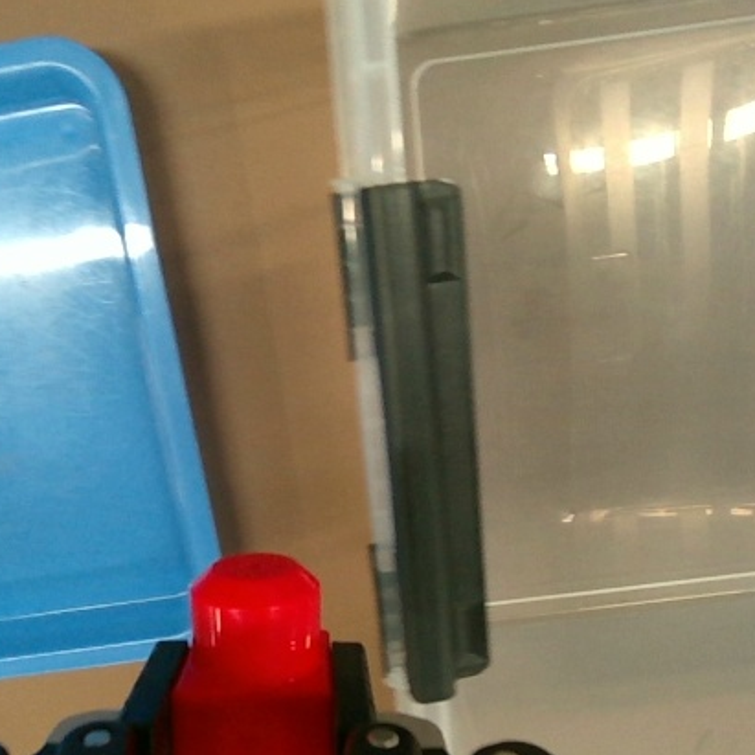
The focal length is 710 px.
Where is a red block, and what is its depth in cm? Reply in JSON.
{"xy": [248, 730], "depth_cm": 13.5}
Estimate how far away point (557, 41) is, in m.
0.347
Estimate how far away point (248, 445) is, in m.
0.411
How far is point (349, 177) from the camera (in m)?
0.217
